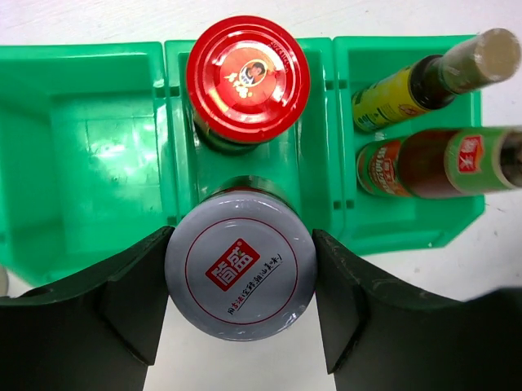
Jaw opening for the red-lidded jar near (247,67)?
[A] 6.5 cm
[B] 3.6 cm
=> [A] 6.5 cm
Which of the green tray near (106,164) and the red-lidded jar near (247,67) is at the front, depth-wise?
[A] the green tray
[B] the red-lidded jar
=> [B] the red-lidded jar
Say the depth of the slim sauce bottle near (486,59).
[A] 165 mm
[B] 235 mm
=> [A] 165 mm
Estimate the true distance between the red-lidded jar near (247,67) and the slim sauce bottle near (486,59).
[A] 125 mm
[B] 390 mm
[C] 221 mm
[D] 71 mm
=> [A] 125 mm
